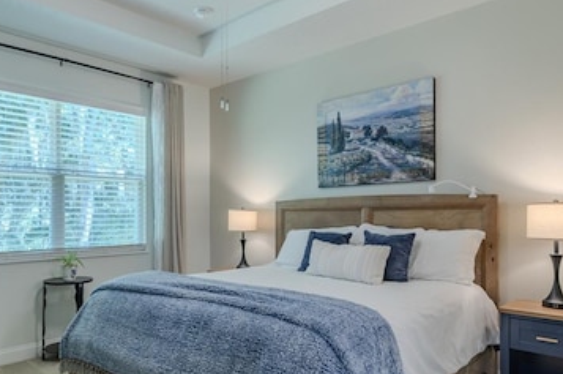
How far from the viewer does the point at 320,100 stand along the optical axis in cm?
449

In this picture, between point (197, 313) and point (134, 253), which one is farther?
point (134, 253)

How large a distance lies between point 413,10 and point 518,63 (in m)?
0.84

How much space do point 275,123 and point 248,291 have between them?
9.02 feet

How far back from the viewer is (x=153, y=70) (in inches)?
191

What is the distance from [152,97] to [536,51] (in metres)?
3.49

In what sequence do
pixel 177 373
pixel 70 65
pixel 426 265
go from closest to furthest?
pixel 177 373 < pixel 426 265 < pixel 70 65

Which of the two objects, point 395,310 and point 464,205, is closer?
point 395,310

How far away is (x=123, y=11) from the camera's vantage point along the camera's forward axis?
3.86 m

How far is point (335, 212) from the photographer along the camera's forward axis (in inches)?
167

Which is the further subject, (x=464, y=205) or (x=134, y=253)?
(x=134, y=253)

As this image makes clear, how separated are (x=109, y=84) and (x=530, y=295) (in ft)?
13.3

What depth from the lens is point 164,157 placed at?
15.8 ft

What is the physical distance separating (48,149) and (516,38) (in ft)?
12.8

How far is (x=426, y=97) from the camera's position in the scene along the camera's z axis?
3765 mm

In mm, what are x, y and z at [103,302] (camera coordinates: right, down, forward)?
(-1087, 699, 2717)

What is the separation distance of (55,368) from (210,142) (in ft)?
9.66

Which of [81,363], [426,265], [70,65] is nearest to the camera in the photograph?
[81,363]

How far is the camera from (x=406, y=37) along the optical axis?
3.93m

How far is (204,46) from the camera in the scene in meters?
4.51

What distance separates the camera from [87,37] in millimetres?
3922

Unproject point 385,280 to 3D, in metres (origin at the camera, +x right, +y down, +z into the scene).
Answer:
(0.70, 0.64, 3.18)

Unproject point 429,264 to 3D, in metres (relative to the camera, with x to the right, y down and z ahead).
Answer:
(1.02, 0.54, 3.25)
